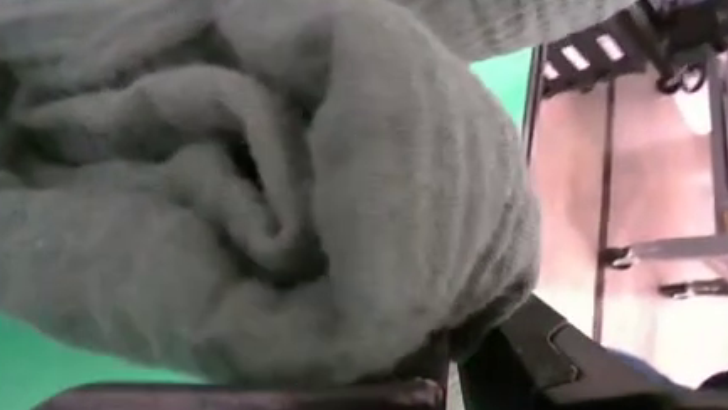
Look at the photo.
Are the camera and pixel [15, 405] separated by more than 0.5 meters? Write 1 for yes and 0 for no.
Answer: 0
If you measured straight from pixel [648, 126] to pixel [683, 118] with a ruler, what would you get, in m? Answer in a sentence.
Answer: The distance is about 0.54 meters.
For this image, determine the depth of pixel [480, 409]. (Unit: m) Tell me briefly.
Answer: Approximately 0.08 meters.
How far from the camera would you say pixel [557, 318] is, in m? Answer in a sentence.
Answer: Its depth is about 0.07 meters.
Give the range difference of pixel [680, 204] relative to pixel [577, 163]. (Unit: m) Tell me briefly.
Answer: Around 0.67 meters deeper.
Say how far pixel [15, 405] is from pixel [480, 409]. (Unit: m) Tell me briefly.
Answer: About 0.19 meters apart.
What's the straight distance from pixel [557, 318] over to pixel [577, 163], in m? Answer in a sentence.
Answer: My estimate is 2.29 meters.
